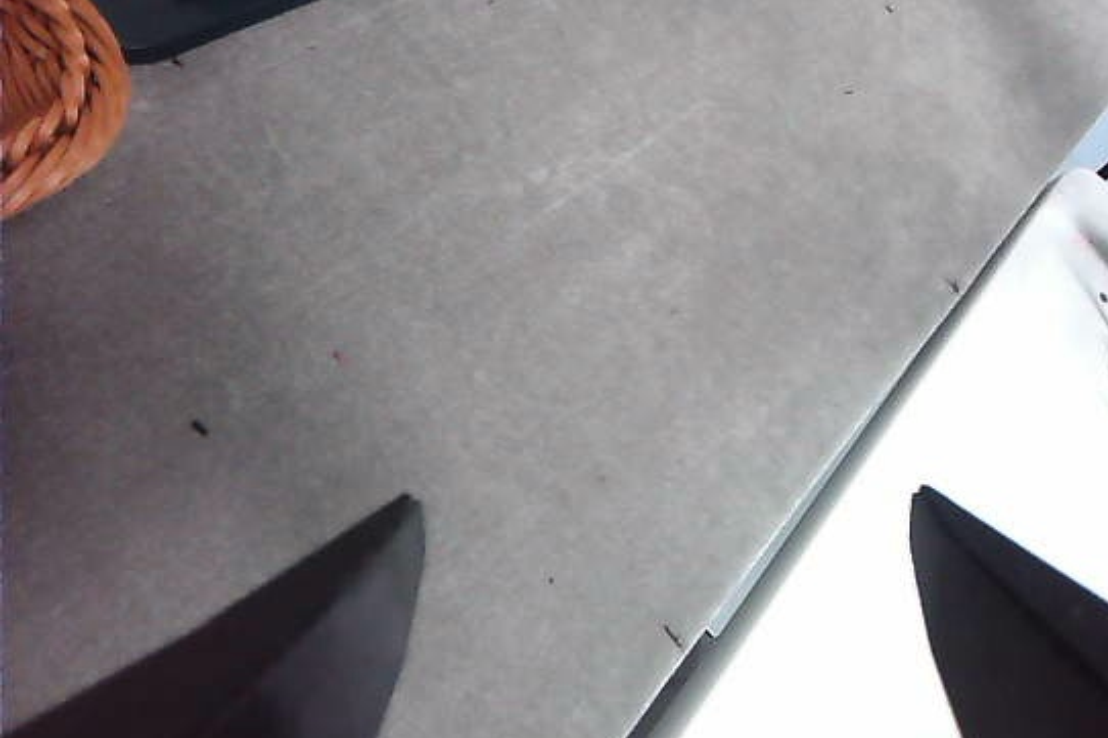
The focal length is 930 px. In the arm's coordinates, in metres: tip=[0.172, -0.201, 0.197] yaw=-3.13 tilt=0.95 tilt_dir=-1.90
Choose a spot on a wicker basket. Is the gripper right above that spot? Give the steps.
Wicker basket: pixel (66, 86)
Where the gripper would land: (413, 682)
Offset right in the image ~ -0.112 m
Offset up in the image ~ 0.118 m
Image right, in the arm's axes = (cos(yaw), sin(yaw)) = (cos(-3.13), sin(-3.13)) = (-1.000, -0.012)
Image up, in the arm's axes = (-sin(yaw), cos(yaw)) = (0.012, -1.000)
Move = offset right * image right + offset up * image up = -0.112 * (-1.000, -0.012) + 0.118 * (0.012, -1.000) = (0.113, -0.117) m
Goal = tip + move = (0.172, -0.201) + (0.113, -0.117) = (0.285, -0.318) m
Distance to move = sqrt(0.113**2 + (-0.117)**2) = 0.163 m
Lined up (within 0.02 m)? 0.163 >= 0.02, so no
